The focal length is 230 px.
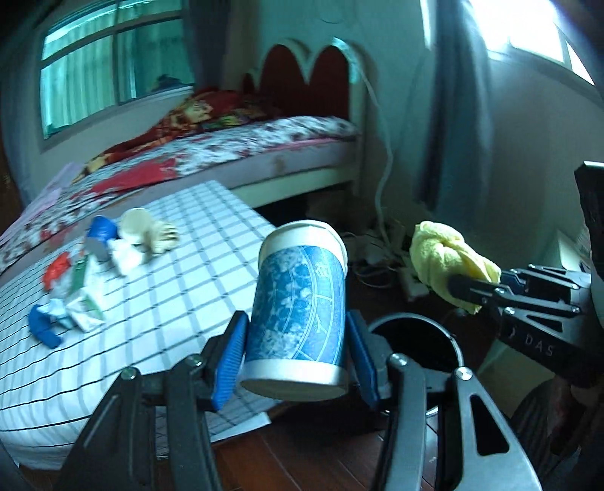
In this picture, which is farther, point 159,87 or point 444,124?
point 159,87

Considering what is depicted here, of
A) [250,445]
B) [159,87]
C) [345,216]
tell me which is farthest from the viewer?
[159,87]

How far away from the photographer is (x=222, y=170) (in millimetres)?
679

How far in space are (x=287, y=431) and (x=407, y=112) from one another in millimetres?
1152

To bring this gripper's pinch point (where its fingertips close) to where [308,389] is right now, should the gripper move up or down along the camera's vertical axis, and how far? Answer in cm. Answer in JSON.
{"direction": "down", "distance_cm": 2.1}

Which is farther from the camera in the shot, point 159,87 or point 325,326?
point 159,87

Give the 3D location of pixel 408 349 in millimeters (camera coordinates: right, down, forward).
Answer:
(281, 227, 493)

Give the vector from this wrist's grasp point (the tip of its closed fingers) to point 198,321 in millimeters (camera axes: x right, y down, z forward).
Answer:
(-105, 35, 99)

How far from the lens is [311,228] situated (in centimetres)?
12.6

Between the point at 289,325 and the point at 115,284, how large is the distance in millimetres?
342

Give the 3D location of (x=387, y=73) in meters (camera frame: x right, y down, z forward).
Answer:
(0.388, -0.776, 0.688)

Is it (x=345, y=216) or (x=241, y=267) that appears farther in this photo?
(x=345, y=216)

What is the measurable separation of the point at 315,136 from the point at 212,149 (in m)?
0.413

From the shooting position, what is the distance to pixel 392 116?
783mm

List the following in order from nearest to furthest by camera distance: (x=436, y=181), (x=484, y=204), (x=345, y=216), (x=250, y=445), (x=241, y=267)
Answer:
(x=241, y=267) < (x=250, y=445) < (x=484, y=204) < (x=436, y=181) < (x=345, y=216)

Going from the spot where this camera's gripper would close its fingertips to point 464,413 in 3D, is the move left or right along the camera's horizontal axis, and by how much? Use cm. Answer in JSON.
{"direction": "right", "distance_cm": 5.3}

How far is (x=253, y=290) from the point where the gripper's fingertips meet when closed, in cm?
14.0

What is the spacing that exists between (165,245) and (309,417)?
0.521 metres

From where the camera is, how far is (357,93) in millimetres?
819

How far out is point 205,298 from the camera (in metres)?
0.257

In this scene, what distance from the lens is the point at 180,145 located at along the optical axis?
0.832 m

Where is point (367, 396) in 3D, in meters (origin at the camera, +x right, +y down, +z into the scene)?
(0.026, 0.049, 0.069)

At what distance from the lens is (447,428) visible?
0.048 metres

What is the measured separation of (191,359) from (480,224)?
0.768 meters

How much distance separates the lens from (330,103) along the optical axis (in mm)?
968

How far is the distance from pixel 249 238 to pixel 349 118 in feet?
2.950

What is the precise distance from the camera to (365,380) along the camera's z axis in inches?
2.94
